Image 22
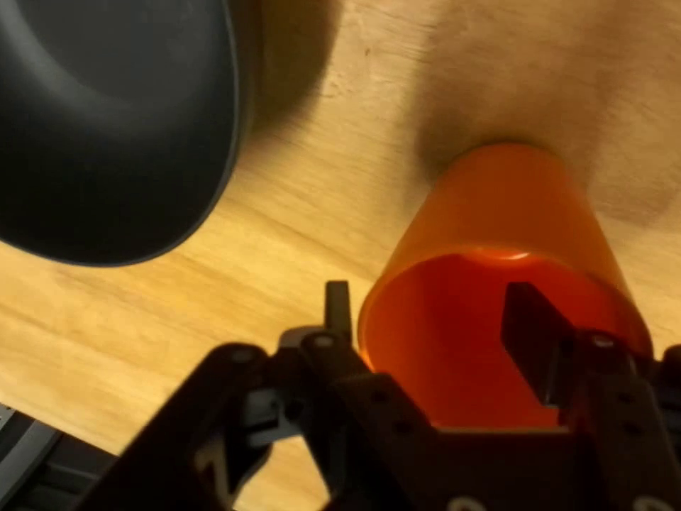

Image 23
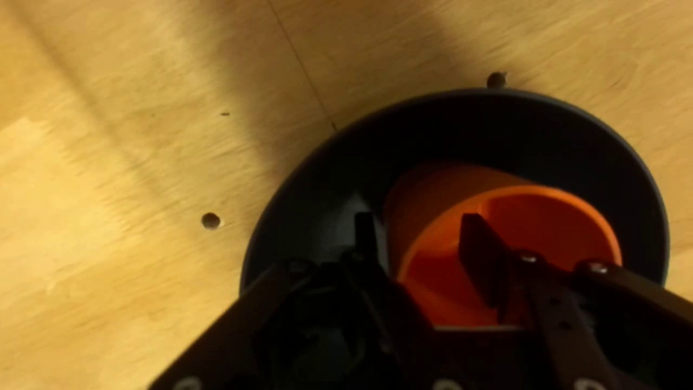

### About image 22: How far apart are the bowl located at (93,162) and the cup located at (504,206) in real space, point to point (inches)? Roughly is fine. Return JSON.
{"estimate_in": 7}

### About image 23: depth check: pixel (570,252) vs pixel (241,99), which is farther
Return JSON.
{"estimate": "pixel (241,99)"}

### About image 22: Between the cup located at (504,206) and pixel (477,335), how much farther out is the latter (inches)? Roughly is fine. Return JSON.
{"estimate_in": 2}

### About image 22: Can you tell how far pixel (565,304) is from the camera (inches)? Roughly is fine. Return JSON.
{"estimate_in": 7}

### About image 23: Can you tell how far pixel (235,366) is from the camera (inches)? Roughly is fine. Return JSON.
{"estimate_in": 3}

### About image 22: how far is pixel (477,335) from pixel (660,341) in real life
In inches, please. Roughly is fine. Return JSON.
{"estimate_in": 4}

